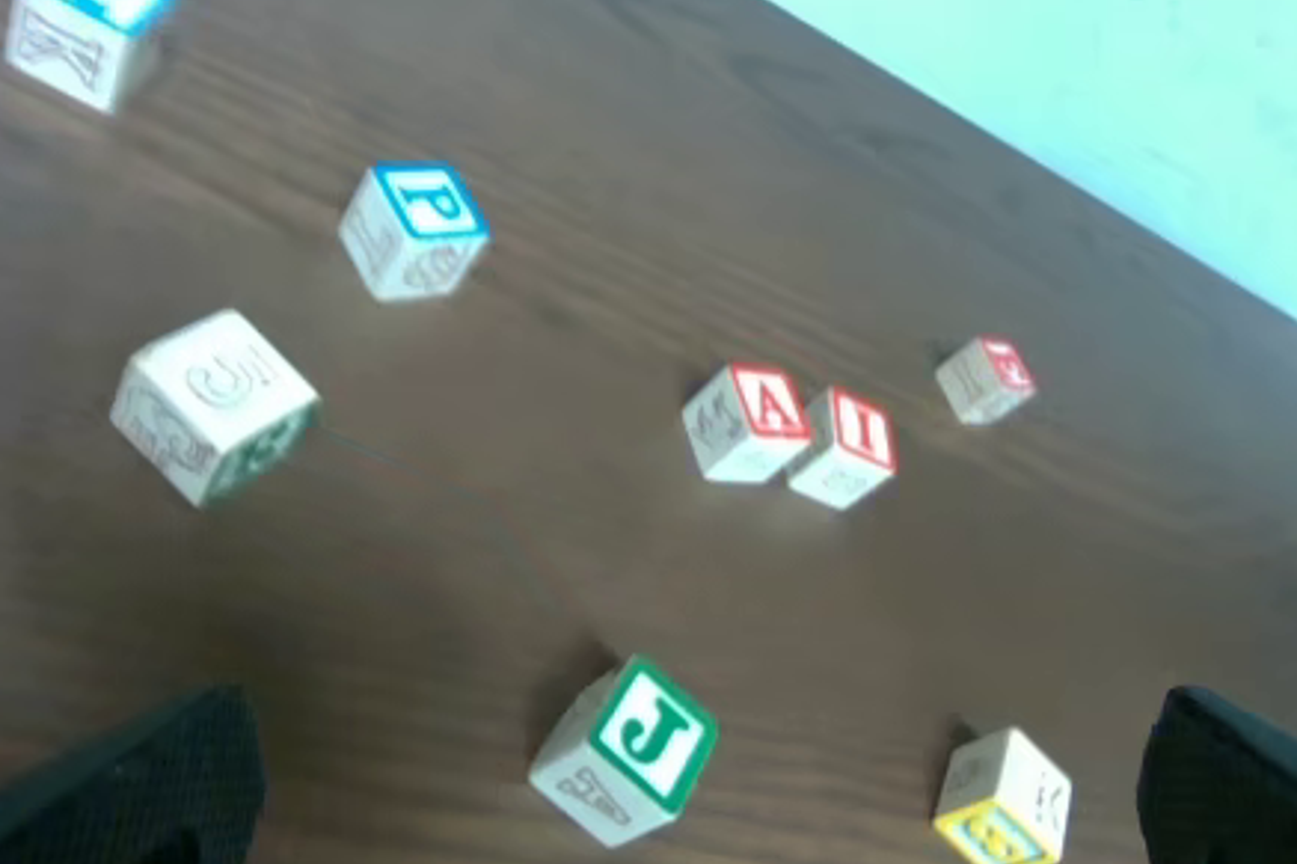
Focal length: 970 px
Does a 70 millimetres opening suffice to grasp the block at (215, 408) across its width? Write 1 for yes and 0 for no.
1
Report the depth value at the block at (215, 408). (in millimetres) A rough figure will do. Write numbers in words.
Two hundred eighteen millimetres
